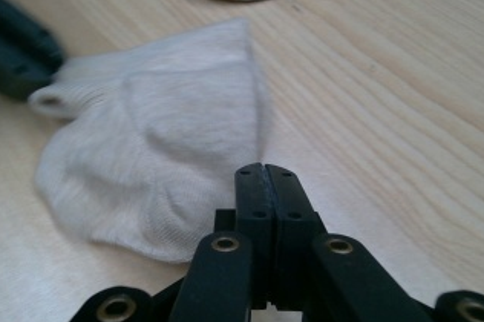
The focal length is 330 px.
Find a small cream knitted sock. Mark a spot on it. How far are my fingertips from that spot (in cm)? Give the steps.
Where the fingertips would meet: pixel (261, 200), depth ≈ 11.2 cm
Small cream knitted sock: pixel (164, 100), depth ≈ 10.7 cm
Ahead = object depth - fingertip depth = 10.7 - 11.2 = -0.5 cm
Right of the fingertips ≈ -3.1 cm
Down from the fingertips ≈ -3.2 cm
Total distance = sqrt(ahead^2 + right^2 + down^2) = sqrt((-0.5)^2 + (-3.1)^2 + (-3.2)^2) = 4.5 cm
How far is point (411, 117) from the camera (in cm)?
14.9
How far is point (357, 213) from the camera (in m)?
0.124
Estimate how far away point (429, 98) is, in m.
0.156
